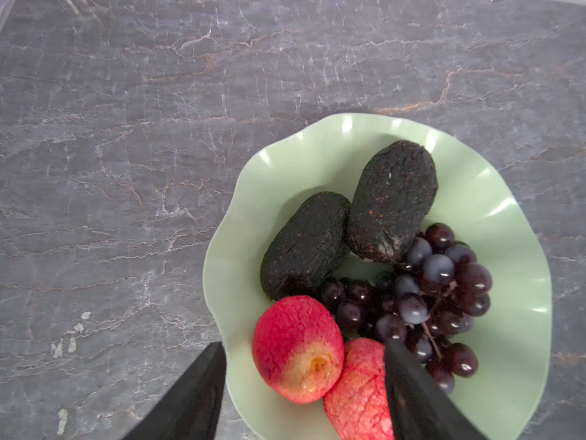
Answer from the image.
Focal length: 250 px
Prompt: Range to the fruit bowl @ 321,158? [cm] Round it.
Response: Approximately 20 centimetres.

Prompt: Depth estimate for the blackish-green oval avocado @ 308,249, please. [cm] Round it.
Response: Looks like 17 centimetres.

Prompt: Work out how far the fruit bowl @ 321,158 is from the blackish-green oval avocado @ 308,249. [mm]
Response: That's roughly 70 millimetres.

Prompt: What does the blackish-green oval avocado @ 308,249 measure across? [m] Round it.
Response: The blackish-green oval avocado @ 308,249: about 0.05 metres.

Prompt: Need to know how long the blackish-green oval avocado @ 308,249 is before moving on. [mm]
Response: I'd put the blackish-green oval avocado @ 308,249 at 89 millimetres.

